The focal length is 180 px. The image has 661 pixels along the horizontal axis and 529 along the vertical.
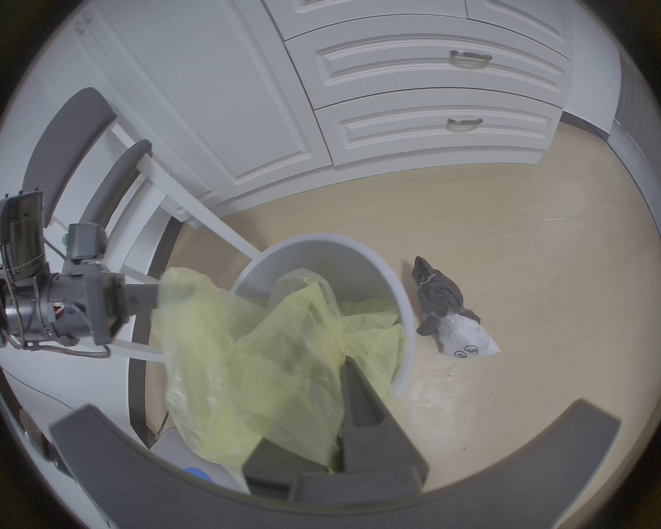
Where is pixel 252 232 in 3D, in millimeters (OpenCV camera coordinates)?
(-289, -120, 628)

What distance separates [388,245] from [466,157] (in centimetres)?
42.7

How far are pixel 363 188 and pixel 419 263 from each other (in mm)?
341

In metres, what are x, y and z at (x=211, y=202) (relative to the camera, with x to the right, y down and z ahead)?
(-0.496, -0.259, 0.637)

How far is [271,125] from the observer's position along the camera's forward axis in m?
0.390

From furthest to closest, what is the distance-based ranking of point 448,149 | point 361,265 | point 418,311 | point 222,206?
1. point 222,206
2. point 448,149
3. point 418,311
4. point 361,265

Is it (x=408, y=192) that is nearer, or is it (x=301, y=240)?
(x=301, y=240)

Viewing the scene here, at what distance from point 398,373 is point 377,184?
21.78 inches

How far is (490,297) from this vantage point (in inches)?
12.23

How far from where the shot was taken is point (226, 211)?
707mm

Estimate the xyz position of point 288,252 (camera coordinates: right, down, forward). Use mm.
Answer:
(-55, -16, 230)

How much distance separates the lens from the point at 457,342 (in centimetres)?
25.7

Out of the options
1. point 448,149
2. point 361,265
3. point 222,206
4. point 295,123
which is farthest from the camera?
point 222,206

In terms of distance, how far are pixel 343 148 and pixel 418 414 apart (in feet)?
2.205

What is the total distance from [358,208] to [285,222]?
248mm

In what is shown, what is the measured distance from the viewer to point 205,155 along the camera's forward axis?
440mm

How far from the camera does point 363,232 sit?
1.575ft

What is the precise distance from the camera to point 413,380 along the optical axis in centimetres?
30.0

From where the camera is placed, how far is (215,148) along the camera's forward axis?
0.426m

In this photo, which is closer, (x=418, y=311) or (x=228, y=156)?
(x=418, y=311)

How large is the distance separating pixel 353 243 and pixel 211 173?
0.616 m

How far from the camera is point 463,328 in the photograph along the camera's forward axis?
0.829ft
